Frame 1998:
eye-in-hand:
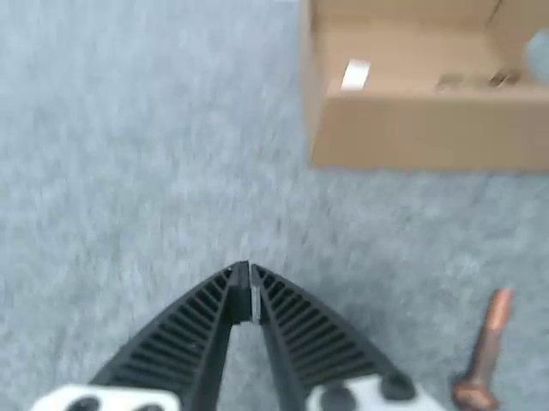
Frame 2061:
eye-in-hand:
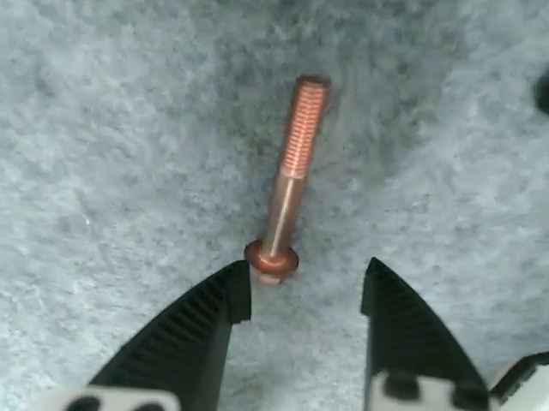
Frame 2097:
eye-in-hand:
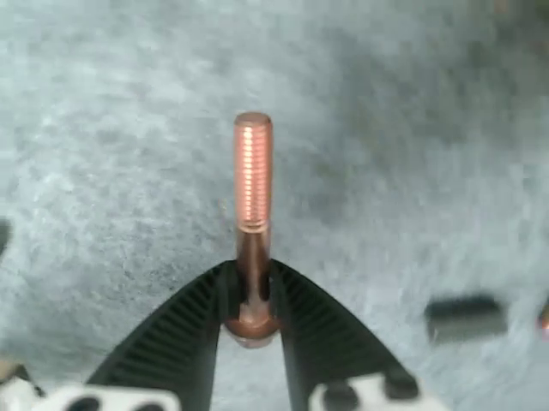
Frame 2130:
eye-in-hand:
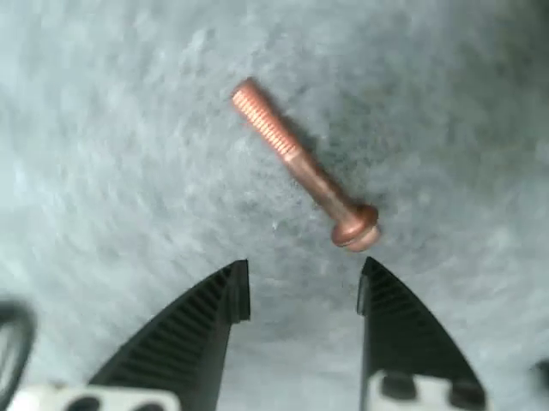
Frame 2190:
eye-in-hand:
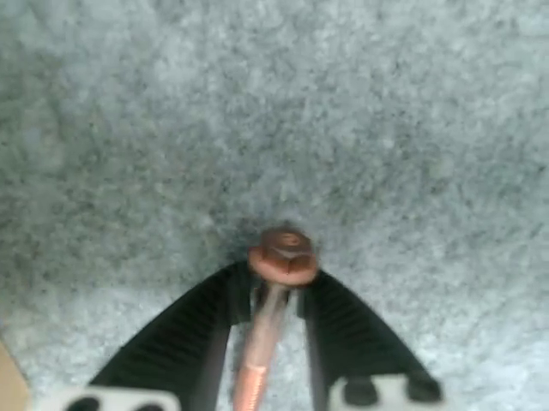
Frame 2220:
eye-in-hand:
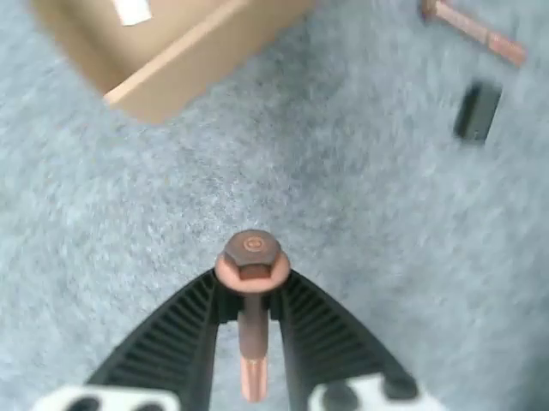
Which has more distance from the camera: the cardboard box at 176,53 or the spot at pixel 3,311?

the spot at pixel 3,311

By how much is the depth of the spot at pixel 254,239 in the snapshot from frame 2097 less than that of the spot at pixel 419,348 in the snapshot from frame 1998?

9.4 cm

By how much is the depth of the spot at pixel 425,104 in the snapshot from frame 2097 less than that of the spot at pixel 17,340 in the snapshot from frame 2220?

13.5 cm

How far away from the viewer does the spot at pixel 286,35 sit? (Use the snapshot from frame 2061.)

10.9 cm

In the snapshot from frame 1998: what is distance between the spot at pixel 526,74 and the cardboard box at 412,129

16.3 cm

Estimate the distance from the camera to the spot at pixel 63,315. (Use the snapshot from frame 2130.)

20.3 cm

